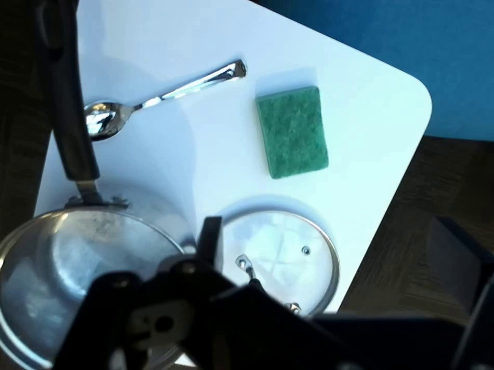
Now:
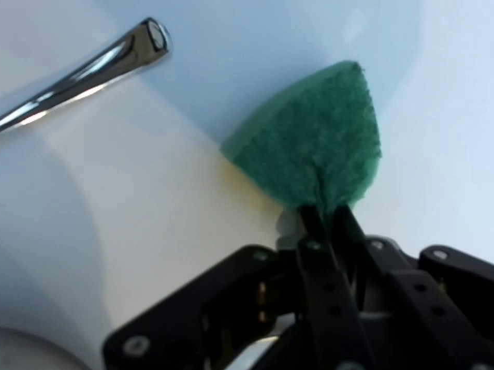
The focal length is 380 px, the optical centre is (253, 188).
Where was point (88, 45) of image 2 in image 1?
[210, 65]
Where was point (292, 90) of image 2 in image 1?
[297, 101]
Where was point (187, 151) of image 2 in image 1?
[244, 120]
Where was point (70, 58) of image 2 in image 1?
[201, 69]
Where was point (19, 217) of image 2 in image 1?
[162, 137]
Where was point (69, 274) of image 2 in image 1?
[178, 168]
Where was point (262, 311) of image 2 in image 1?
on the gripper
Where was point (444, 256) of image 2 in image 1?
on the gripper
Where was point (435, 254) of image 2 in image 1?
on the gripper
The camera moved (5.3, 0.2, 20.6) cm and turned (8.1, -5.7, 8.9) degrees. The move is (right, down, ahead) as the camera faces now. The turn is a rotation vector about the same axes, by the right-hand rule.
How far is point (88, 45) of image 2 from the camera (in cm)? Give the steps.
Same point in image 1: (210, 65)
Lens distortion: small
Corrected for the turn = (210, 65) rotated by (-8.1, 5.7, -8.9) degrees = (235, 128)
Parallax in x = 235 - 88 = 147 px
Pixels from centre = 235 - 253 = -18 px
Depth = (focal length * move right - pixels from centre * move ahead) / parallax = (380 * 5.3 - (-18) * 20.6) / 147 = (2014 - (-370.8)) / 147 = 2384.8 / 147 = 16.2 cm
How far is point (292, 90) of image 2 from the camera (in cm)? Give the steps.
Same point in image 1: (297, 101)
Lens distortion: small
Corrected for the turn = (297, 101) rotated by (-8.1, 5.7, -8.9) degrees = (324, 147)
Parallax in y = 147 - 90 = 57 px
Pixels from centre = 147 - 188 = -41 px
Depth = (focal length * move down - pixels from centre * move ahead) / parallax = (380 * 0.2 - (-41) * 20.6) / 57 = (76 - (-844.6)) / 57 = 920.6 / 57 = 16.2 cm
